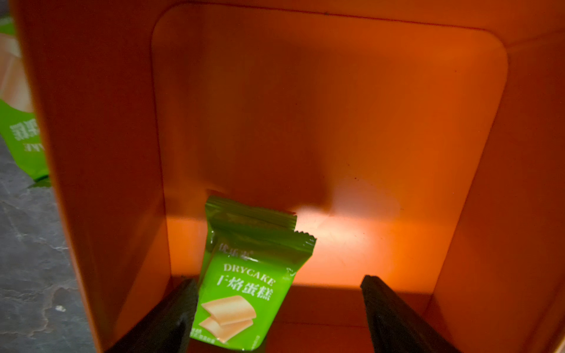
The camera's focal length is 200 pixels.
You point straight at the green packet near (241,293) after moving 0.02 metres to the left and 0.01 metres down.
